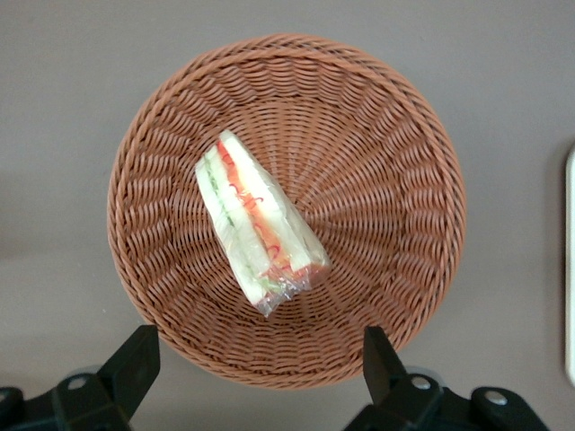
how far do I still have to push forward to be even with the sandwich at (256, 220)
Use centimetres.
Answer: About 8.0 cm
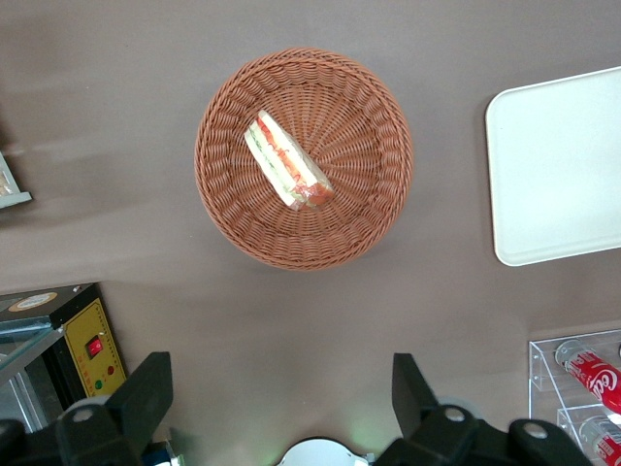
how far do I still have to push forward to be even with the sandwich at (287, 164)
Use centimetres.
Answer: About 31.2 cm
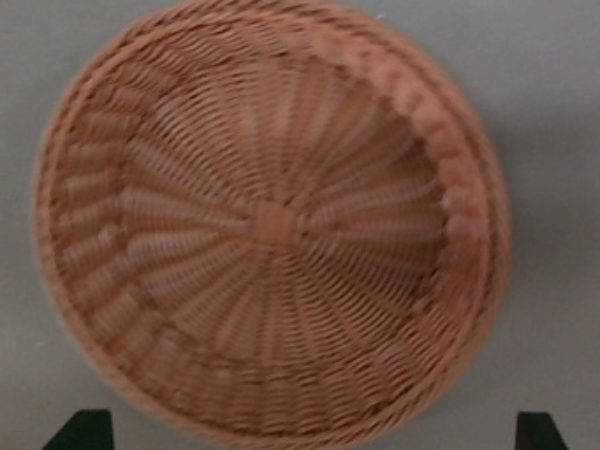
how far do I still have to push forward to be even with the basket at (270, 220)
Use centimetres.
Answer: About 29.3 cm
